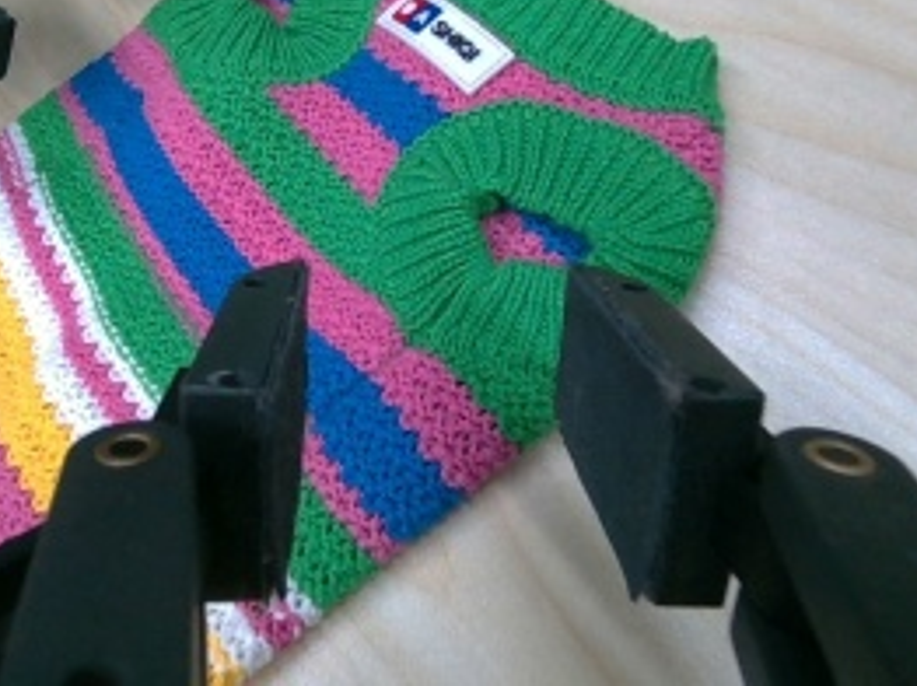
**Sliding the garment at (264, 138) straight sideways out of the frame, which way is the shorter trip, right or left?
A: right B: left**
B: left

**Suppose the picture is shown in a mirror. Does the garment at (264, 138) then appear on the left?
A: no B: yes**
A: no

